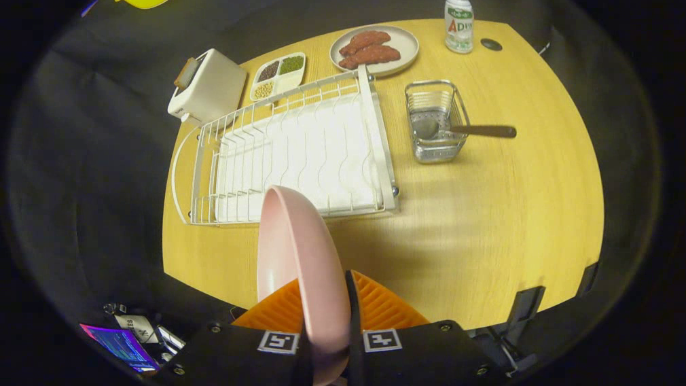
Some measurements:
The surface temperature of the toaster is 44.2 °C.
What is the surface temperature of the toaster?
The surface temperature of the toaster is 44.2 °C.
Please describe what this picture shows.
A gripper with orange fingers holds a pink dish in front of a wooden table bearing a white dish rack, a toaster, a divided dish, a plate of reddish-brown food, a wire basket and a white can.
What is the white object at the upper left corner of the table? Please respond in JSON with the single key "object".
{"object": "toaster"}
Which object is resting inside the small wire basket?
A utensil with a brown handle
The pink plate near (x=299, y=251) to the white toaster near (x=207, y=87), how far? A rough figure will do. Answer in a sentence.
I get 519 mm.
